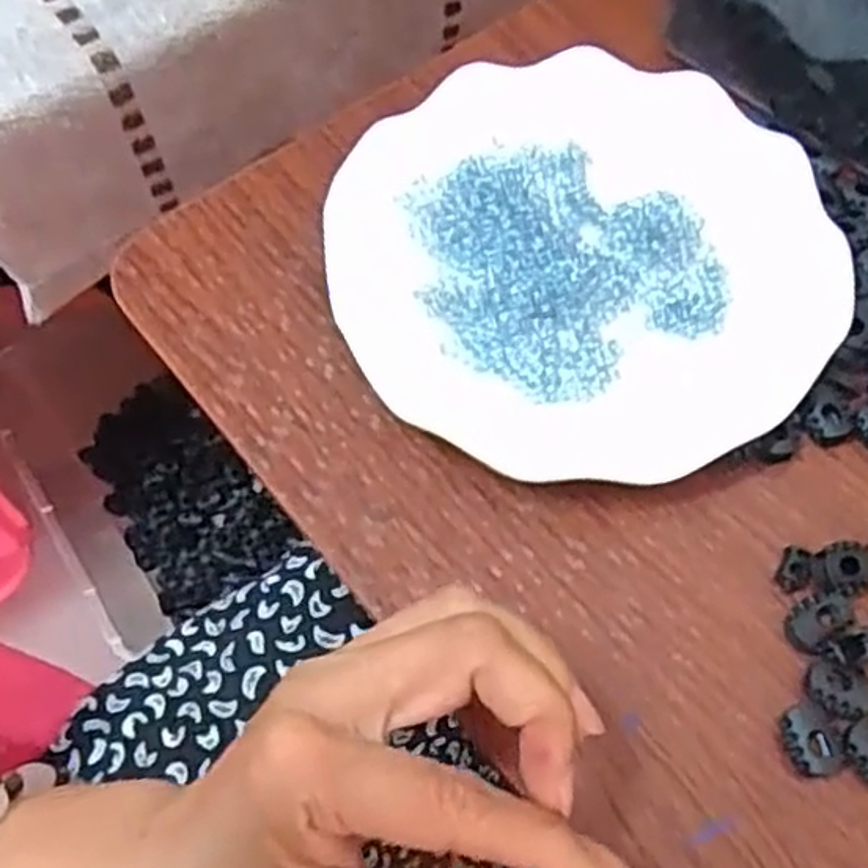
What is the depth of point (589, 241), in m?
0.348
